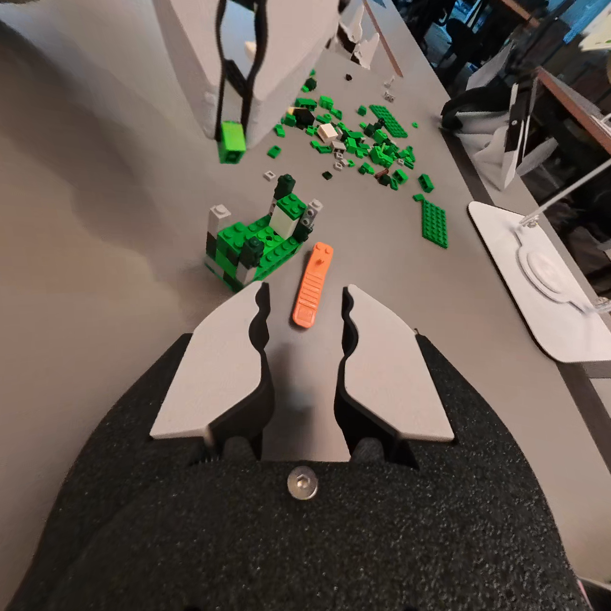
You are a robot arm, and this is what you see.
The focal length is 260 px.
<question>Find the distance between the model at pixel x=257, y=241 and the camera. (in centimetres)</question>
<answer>Approx. 13.0 cm.</answer>
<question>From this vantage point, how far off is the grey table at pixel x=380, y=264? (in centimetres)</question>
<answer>Approx. 23.3 cm.</answer>
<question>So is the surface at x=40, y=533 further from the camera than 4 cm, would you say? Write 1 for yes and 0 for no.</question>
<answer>1</answer>
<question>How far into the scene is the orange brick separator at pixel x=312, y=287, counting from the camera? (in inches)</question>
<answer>Approx. 7.3 in.</answer>
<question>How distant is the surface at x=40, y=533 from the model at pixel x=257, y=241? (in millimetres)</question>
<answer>Approx. 143 mm.</answer>
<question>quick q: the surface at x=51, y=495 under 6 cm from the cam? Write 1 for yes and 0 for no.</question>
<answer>0</answer>
